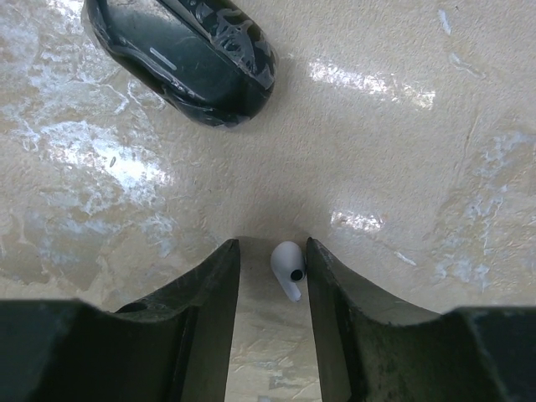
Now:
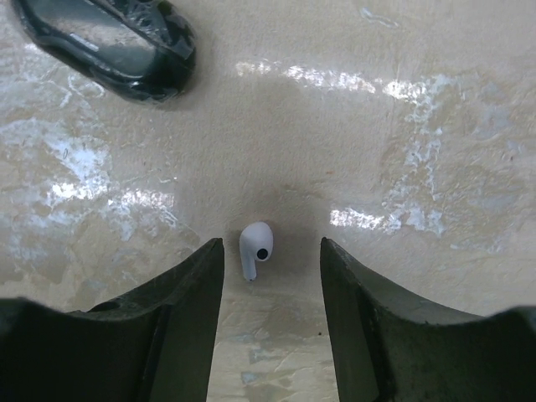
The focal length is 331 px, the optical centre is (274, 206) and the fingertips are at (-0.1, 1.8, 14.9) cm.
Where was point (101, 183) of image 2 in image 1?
[146, 197]
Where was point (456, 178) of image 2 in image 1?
[511, 236]
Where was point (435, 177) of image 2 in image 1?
[489, 233]
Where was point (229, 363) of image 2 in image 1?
[248, 387]
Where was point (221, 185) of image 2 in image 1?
[271, 214]
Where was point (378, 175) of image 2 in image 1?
[434, 224]
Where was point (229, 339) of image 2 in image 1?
[252, 364]
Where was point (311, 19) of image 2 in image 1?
[397, 58]
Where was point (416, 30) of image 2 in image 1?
[503, 84]
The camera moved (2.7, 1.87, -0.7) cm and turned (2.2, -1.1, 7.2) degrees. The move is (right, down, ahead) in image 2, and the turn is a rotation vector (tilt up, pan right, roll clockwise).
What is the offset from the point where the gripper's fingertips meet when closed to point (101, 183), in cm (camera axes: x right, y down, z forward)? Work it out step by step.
In image 1: (146, 197)
Lens distortion: small
With the camera's turn undone = (146, 197) rotated by (-2.2, 1.1, -7.2) degrees = (154, 225)
Shift in x = 154 − 101 = 53 px
Pixels from centre = 154 − 274 = -120 px
Depth = (focal length × move right − pixels from centre × move ahead) / shift = (331 × 2.7 − (-120) × (-0.7)) / 53 = (893.7 − 84) / 53 = 809.7 / 53 = 15.3 cm
Right of the camera = (x − centre x) × depth / focal length = (101 − 274) × 15.3 / 331 = -8.0 cm
Down from the camera = (y − centre y) × depth / focal length = (183 − 206) × 15.3 / 331 = -1.1 cm
From the fingertips = (right, down, depth) − fingertips = (-8.0, -1.1, 15.3) − (-0.1, 1.8, 14.9) = (-7.9, -2.9, 0.4) cm
Would the fingertips close on that exact spot? no
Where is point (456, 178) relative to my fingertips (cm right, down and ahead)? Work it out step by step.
In image 1: (511, 236)
Lens distortion: small
With the camera's turn undone = (511, 236) rotated by (-2.2, 1.1, -7.2) degrees = (524, 218)
Shift in x = 524 − 456 = 68 px
Pixels from centre = 524 − 274 = 250 px
Depth = (focal length × move right − pixels from centre × move ahead) / shift = (331 × 2.7 − 250 × (-0.7)) / 68 = (893.7 − (-175)) / 68 = 1068.7 / 68 = 15.7 cm
Right of the camera = (x − centre x) × depth / focal length = (456 − 274) × 15.7 / 331 = 8.6 cm
Down from the camera = (y − centre y) × depth / focal length = (178 − 206) × 15.7 / 331 = -1.3 cm
From the fingertips = (right, down, depth) − fingertips = (8.6, -1.3, 15.7) − (-0.1, 1.8, 14.9) = (8.7, -3.1, 0.8) cm
Would the fingertips close on that exact spot? no
